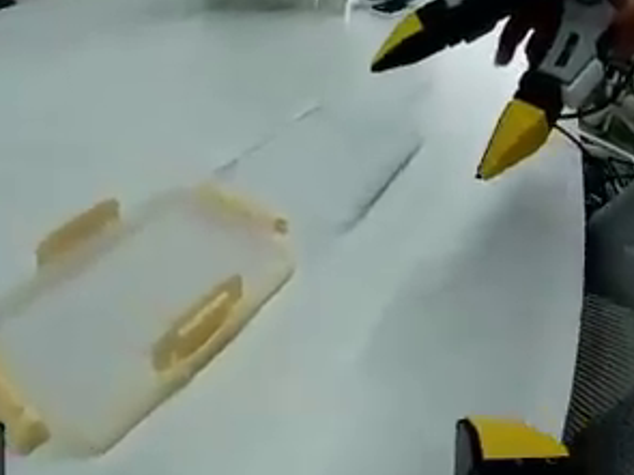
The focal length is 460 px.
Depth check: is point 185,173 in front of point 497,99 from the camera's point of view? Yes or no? Yes.
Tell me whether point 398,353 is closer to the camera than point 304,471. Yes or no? No.
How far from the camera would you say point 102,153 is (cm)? 34.6 centimeters.
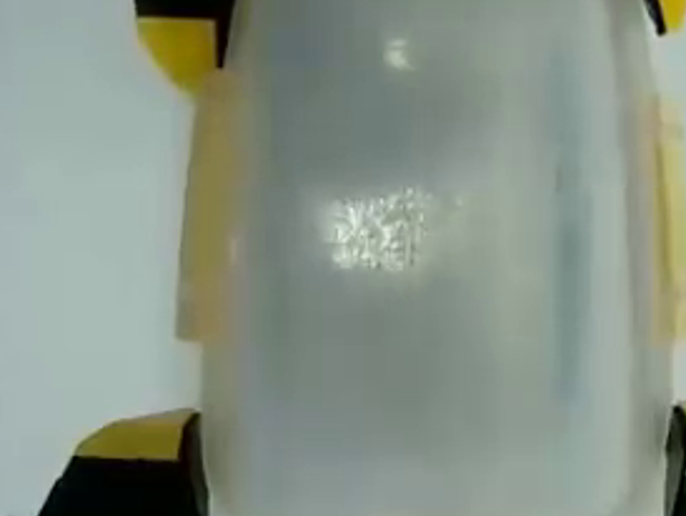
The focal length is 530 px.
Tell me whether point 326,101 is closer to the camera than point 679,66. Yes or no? Yes.
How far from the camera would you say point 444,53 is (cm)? 15.3 centimeters.
